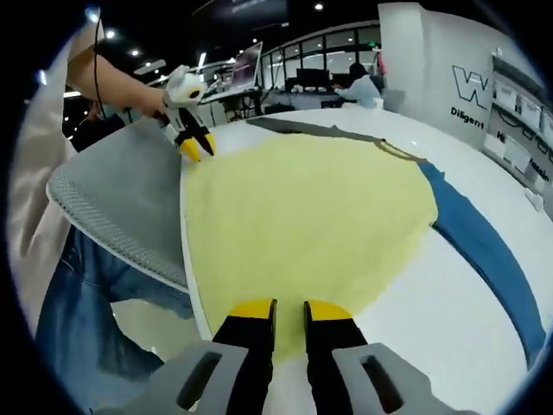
Between the surface at [395, 150] and the surface at [147, 284], what's the distance? Answer: 563 millimetres
What is the distance between the camera and the surface at [424, 314]? Answer: 99 millimetres
The surface at [383, 198] — depth? Answer: 210 millimetres
What depth does the camera see the surface at [329, 220] at? Answer: 187 millimetres
How far apart are the surface at [439, 205] and the surface at [383, 198] in real space, point to point? Answer: 93 millimetres
Camera-to-surface at [439, 205] range? Answer: 190 millimetres
how much further is the surface at [395, 150] than the surface at [278, 211] from the cam Answer: 135 millimetres
Give the depth of the surface at [147, 284] relative to the camera. Answer: 232 millimetres
